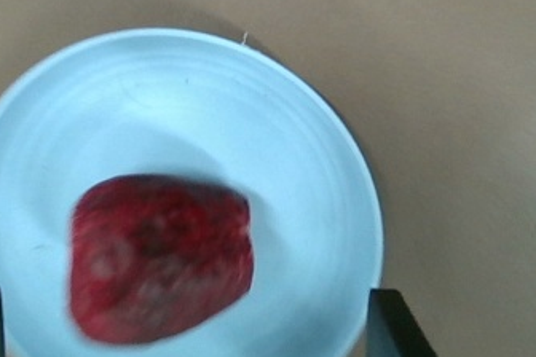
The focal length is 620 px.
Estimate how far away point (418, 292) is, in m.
0.303
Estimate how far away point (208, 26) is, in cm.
28.9
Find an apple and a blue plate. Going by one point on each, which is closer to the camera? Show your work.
Apple: at (160, 257), depth ~ 23.7 cm
Blue plate: at (169, 99), depth ~ 29.0 cm
Comparison: 23.7 < 29.0
Closer: apple
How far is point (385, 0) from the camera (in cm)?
27.9
